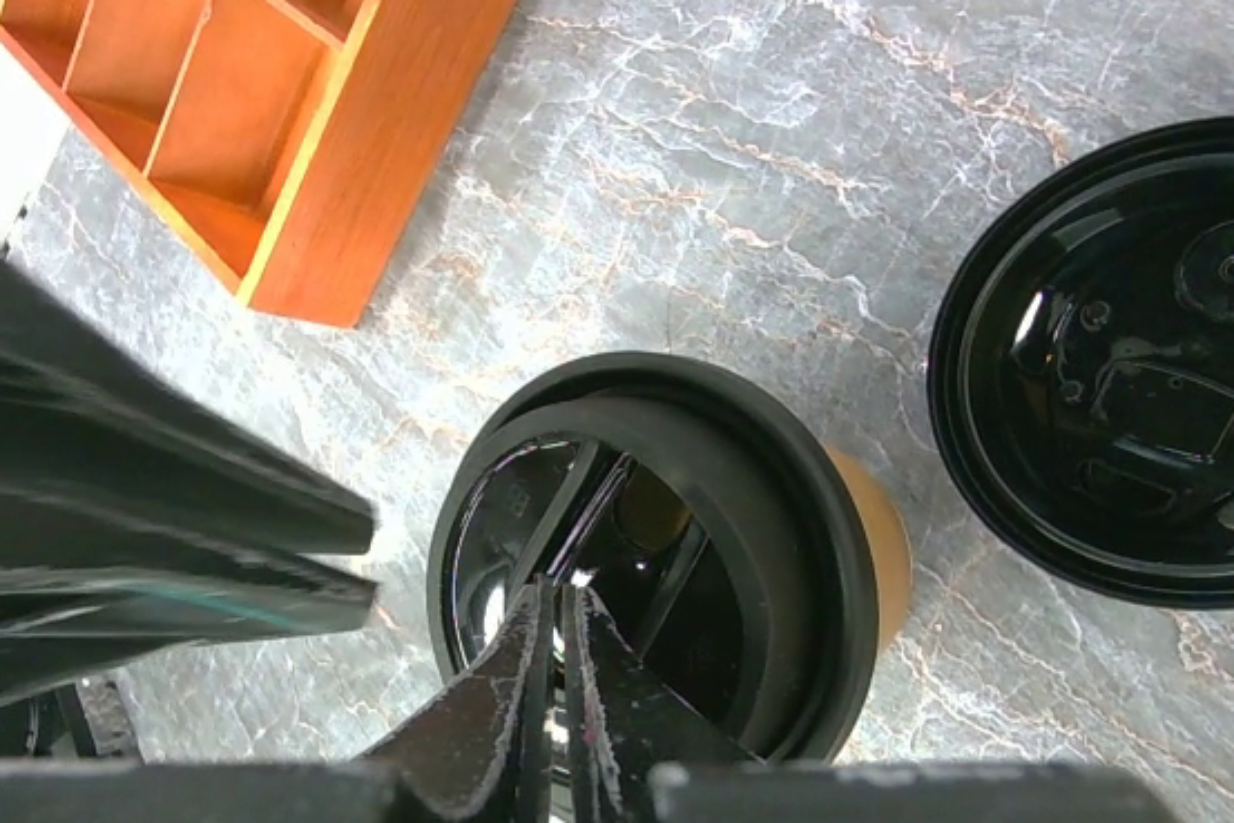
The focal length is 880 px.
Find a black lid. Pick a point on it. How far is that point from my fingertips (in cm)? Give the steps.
Where the fingertips would meet: pixel (560, 605), depth ~ 14.9 cm
Black lid: pixel (1107, 371), depth ~ 18.0 cm
Forward = object depth - fingertip depth = 18.0 - 14.9 = 3.1 cm
Right of the fingertips ~ 11.4 cm
Down from the fingertips ~ -4.4 cm
Distance = sqrt(forward**2 + right**2 + down**2) = sqrt(3.1**2 + 11.4**2 + (-4.4)**2) = 12.6 cm
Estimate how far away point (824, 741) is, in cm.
13.7
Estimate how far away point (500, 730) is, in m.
0.088
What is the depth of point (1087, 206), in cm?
17.1
